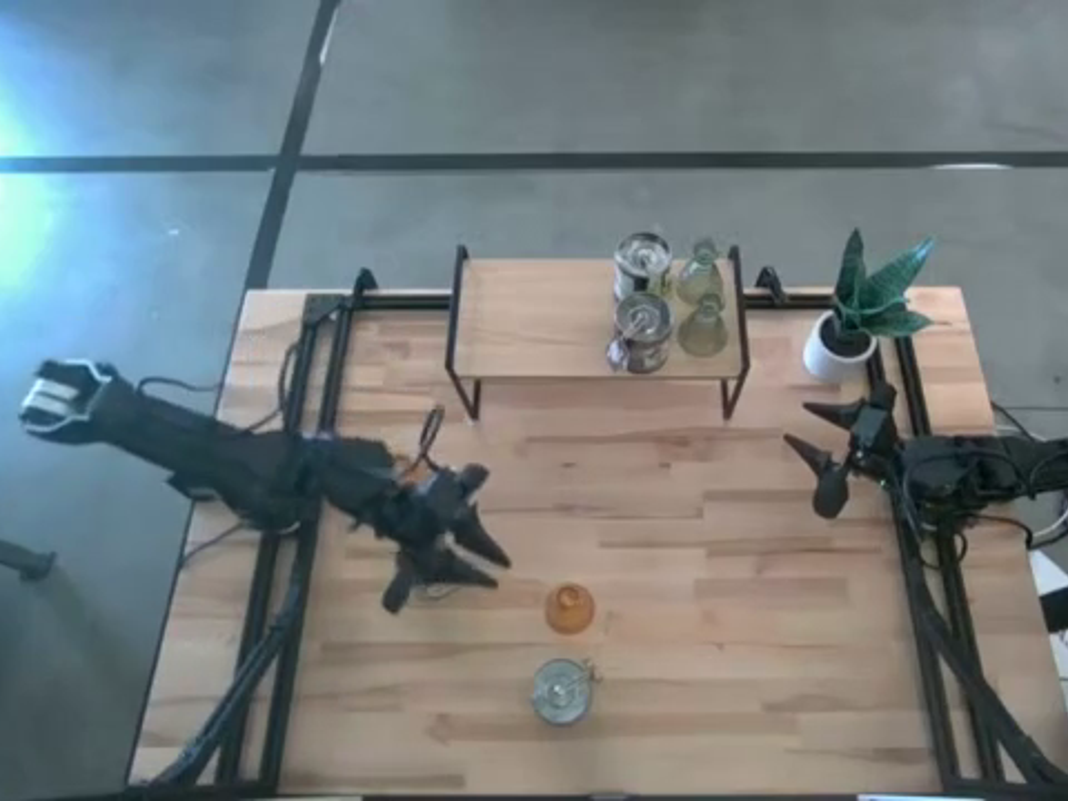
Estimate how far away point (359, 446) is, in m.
0.69
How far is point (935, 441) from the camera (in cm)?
78.9
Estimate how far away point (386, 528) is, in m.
0.75
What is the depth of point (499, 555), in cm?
77.1
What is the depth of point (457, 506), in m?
0.79
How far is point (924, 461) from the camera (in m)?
0.79
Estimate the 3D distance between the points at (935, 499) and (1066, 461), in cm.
16.0
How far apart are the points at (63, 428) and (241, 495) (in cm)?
22.1
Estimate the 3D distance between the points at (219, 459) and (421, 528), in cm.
22.1
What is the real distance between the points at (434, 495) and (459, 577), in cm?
10.4
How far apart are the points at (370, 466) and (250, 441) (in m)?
0.15
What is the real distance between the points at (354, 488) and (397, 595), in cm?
11.2
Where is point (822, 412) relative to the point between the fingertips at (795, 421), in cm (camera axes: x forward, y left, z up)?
-0.5, -3.4, 1.2
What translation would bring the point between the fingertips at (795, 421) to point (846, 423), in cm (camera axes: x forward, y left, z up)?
-1.0, -6.5, -0.3
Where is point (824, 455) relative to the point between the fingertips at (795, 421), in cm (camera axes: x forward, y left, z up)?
-5.8, -2.0, -4.1
